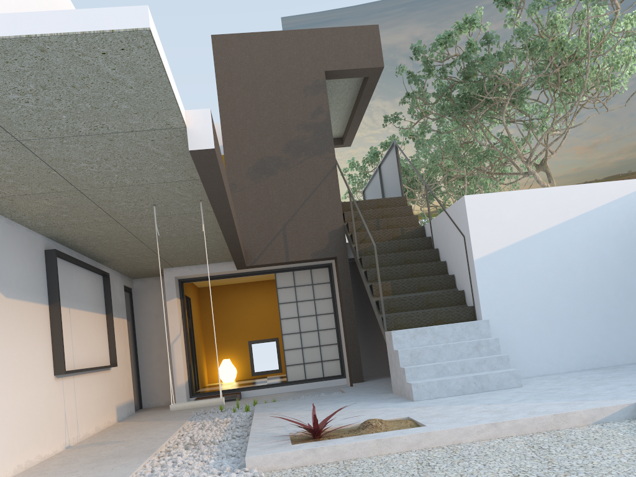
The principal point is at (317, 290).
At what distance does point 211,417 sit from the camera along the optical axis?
6853mm

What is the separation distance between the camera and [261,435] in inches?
182

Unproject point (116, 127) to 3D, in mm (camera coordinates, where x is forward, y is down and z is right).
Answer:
(3248, -964, -1194)

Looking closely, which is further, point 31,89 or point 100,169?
point 100,169

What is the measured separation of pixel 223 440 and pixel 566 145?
18.3 metres

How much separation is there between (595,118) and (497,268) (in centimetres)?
1548

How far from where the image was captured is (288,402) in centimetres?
690

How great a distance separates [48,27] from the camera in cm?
228

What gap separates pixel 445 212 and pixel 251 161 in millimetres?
3170

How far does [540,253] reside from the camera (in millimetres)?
6635

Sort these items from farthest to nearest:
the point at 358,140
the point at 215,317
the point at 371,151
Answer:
the point at 358,140
the point at 371,151
the point at 215,317

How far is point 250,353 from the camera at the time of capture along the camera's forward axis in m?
11.7

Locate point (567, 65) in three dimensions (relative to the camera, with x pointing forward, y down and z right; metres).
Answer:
(8.28, -3.39, 3.76)

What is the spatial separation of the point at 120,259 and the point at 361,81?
5.31m

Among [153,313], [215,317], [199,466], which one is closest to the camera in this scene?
[199,466]

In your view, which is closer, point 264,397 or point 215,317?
point 264,397

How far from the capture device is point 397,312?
683 centimetres

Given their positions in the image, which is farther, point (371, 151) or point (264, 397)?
point (371, 151)

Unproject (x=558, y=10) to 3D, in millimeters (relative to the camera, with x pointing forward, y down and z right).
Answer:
(8382, -4281, 3669)

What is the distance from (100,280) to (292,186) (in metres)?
3.18

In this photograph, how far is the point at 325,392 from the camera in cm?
820

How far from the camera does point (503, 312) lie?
6519mm

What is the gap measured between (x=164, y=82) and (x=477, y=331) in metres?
4.64
